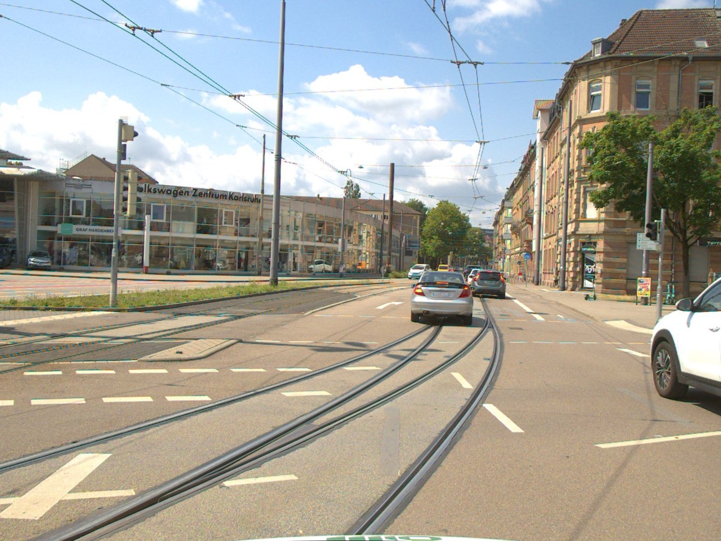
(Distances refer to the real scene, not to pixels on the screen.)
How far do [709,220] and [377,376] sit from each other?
37.3 meters

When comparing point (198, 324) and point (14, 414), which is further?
point (198, 324)

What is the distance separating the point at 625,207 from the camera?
1962 inches

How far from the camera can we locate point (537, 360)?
12081 mm

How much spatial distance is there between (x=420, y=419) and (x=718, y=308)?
3.72 metres

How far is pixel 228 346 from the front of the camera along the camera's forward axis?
12.1 meters

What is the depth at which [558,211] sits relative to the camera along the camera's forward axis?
6230 cm

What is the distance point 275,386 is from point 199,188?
5752 cm

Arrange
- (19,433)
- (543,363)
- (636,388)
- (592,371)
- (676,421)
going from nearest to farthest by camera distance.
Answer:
(19,433) → (676,421) → (636,388) → (592,371) → (543,363)

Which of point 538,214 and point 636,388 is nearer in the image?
point 636,388

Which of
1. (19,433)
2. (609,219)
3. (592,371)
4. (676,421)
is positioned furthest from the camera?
(609,219)

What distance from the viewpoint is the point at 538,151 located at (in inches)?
3006

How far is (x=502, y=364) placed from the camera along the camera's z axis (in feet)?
37.6

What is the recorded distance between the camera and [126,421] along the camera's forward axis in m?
6.72

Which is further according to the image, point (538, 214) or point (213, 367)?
point (538, 214)

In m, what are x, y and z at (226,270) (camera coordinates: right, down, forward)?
(-12.25, 0.04, 66.18)

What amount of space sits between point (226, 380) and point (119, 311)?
32.3ft

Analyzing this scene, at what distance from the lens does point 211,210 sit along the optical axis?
70.9 m

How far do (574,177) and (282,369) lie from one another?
153 ft

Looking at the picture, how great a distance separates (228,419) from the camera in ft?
22.8

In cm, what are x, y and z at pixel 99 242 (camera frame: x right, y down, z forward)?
(-2203, -224, 6089)

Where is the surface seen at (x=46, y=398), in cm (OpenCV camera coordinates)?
(-328, 127, 754)

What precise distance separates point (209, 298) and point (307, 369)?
13.9m
